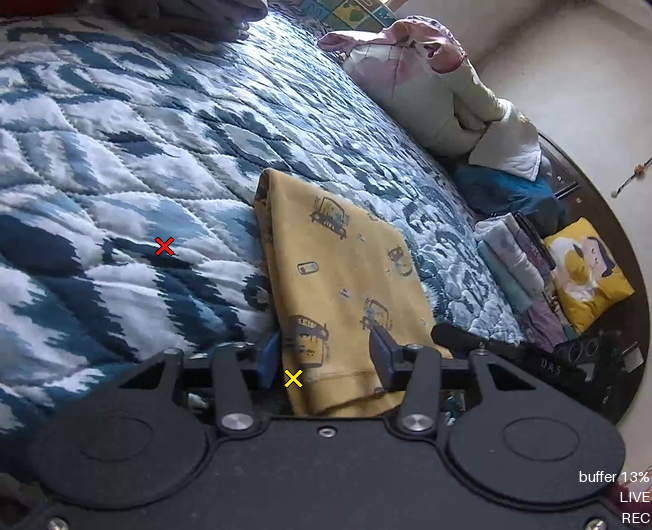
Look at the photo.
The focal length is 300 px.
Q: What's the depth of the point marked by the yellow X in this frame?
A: about 131 mm
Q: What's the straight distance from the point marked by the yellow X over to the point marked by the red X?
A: about 86 mm
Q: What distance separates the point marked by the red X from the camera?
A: about 130 mm
